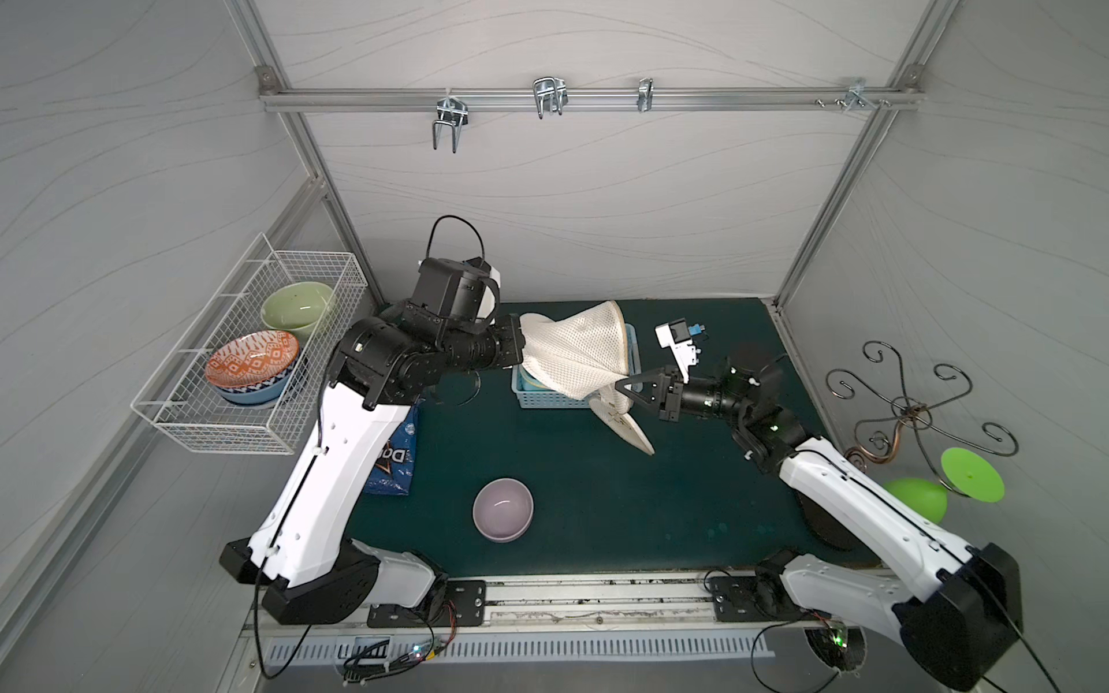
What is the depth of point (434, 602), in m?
0.656
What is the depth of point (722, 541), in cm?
82.9
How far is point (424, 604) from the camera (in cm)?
64.6
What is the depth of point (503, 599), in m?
0.767
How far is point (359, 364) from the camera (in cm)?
38.4
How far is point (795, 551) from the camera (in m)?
0.677
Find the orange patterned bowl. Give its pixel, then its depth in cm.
(273, 351), 65.9 cm
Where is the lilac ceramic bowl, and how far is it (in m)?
(503, 509), 0.854 m
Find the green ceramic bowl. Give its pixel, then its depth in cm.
(296, 307), 75.4 cm
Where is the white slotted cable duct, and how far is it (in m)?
(561, 645), 0.715 m
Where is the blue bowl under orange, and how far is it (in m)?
(272, 389), 0.585 m
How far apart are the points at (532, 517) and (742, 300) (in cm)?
85.8
